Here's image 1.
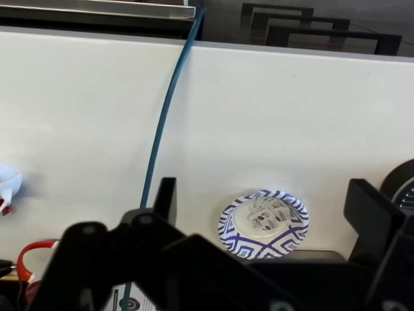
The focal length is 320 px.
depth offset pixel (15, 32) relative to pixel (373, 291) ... 34.0 cm
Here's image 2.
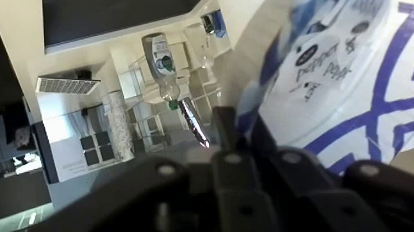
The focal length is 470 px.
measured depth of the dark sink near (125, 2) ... 121.5 cm
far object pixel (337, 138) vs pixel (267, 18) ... pixel (337, 138)
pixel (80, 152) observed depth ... 335.3 cm
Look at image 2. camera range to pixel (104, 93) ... 267.5 cm
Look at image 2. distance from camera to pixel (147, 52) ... 134.9 cm
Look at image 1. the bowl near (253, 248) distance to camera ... 56.8 cm
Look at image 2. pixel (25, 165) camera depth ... 638.5 cm
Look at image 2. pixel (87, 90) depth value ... 173.8 cm
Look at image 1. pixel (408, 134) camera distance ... 47.8 cm
